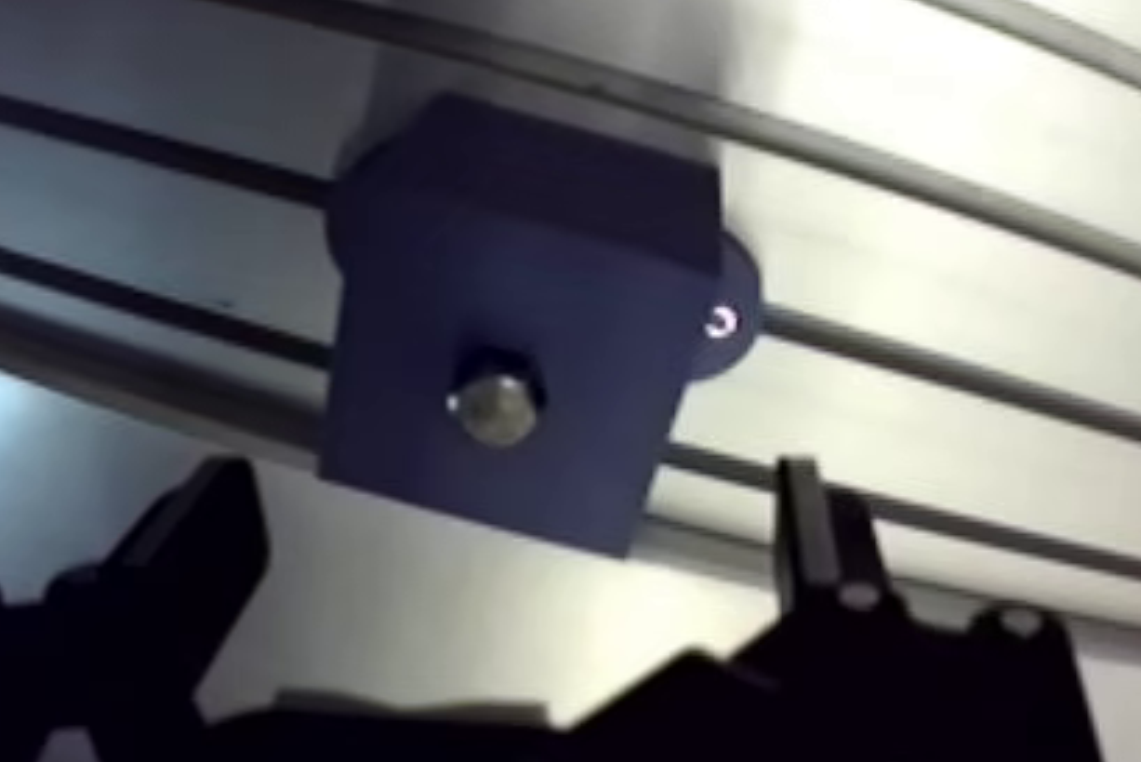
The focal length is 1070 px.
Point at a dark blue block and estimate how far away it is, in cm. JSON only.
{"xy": [523, 227], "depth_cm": 20.5}
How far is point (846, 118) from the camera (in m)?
0.264
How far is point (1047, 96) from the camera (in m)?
0.260
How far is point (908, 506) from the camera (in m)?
0.330
